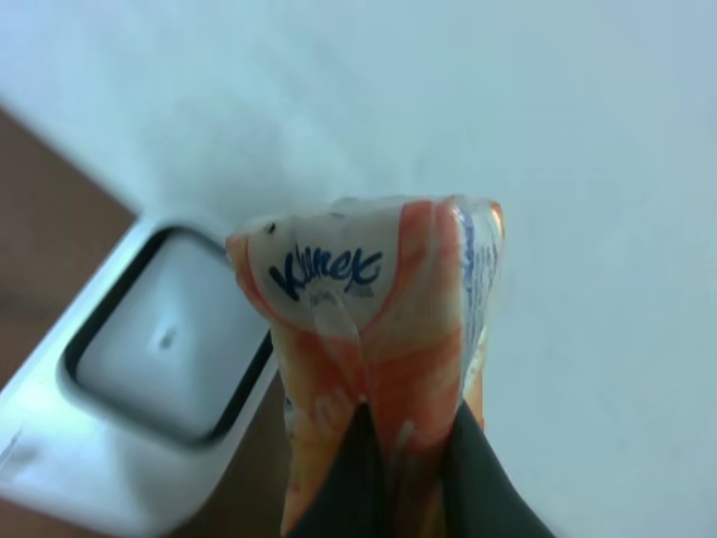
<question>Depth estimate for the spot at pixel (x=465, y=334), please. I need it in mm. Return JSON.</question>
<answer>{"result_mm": 81}</answer>
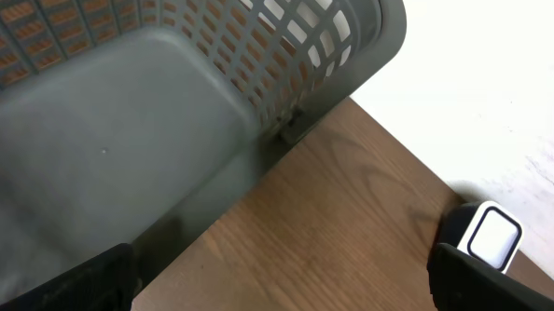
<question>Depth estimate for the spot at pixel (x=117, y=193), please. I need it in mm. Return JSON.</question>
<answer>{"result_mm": 340}</answer>
